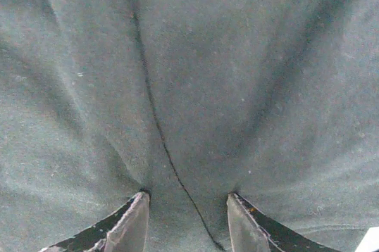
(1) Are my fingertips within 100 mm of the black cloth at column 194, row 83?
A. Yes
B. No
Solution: A. Yes
